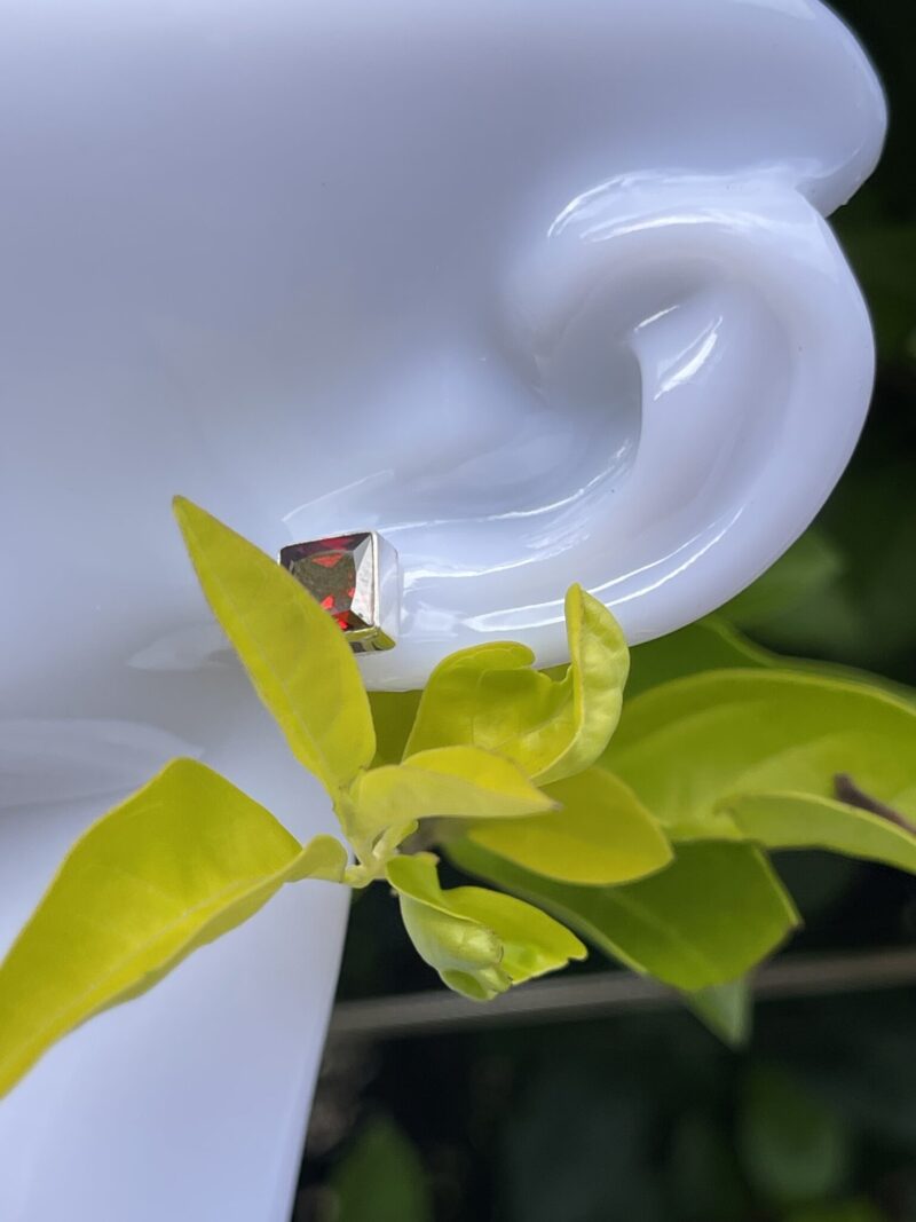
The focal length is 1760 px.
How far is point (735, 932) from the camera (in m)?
0.193
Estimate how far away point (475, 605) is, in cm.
14.8
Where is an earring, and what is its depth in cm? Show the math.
Position in the image: (352, 584)
Opposite edges: (313, 539), (396, 640)
Span in the image = √((396 - 313)² + (640 - 539)²) = 131 px
Actual span ≈ 1.1 cm
Depth = focal length × actual span / span in the image = 1760 × 1.1 / 131 = 14.8 cm
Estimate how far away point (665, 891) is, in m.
0.198
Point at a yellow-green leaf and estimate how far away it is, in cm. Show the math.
Position in the image: (664, 911)
Opposite edges: (450, 857), (791, 928)
Span in the image = √((791 - 450)² + (928 - 857)²) = 348 px
Actual span ≈ 3.9 cm
Depth = focal length × actual span / span in the image = 1760 × 3.9 / 348 = 19.7 cm
